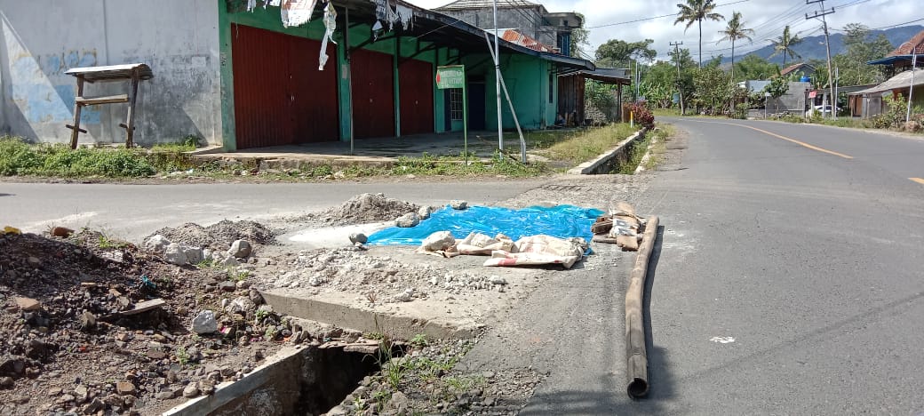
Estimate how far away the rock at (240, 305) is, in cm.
505.9
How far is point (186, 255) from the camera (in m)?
5.750
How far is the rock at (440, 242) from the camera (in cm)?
648.4
